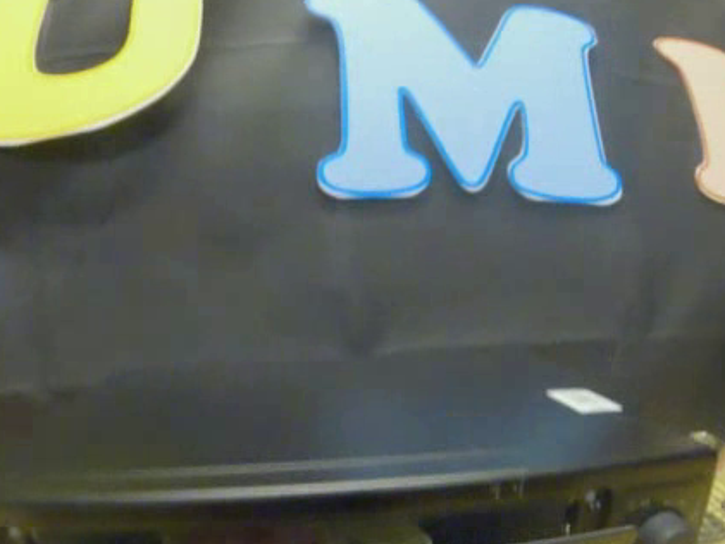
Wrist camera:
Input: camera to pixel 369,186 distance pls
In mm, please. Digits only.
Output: 558
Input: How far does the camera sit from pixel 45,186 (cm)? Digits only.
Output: 49.1
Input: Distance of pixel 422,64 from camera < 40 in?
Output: yes
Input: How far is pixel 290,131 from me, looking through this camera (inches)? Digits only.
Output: 21.6
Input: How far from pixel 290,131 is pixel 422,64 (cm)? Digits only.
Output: 17.4
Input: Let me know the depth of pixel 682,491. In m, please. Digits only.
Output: 0.212
